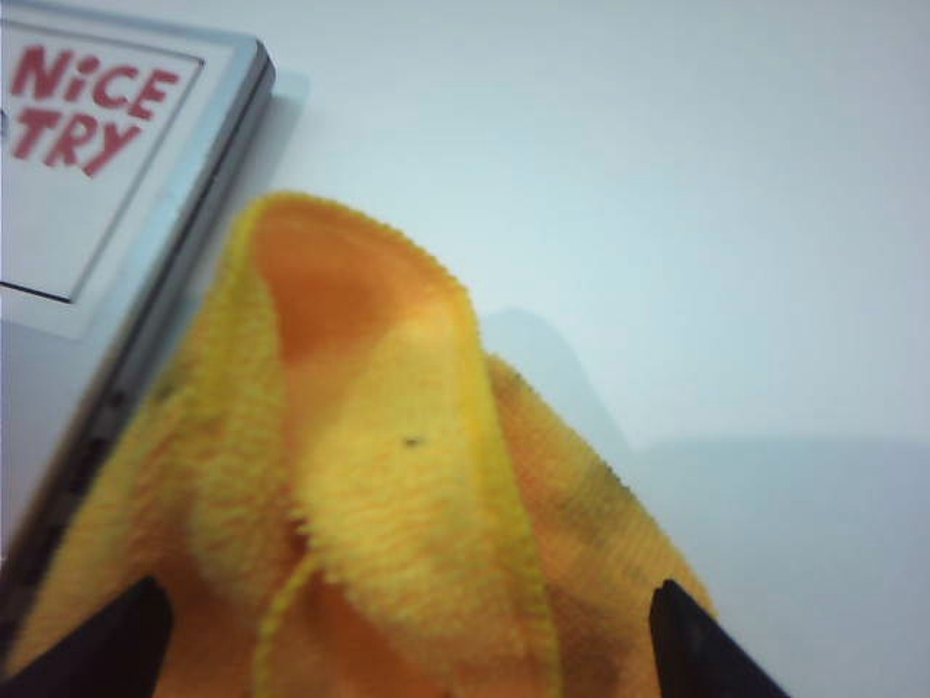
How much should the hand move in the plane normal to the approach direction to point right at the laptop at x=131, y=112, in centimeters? 8.8 to the left, then 4.1 up
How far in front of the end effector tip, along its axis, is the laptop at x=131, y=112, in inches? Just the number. 5.0
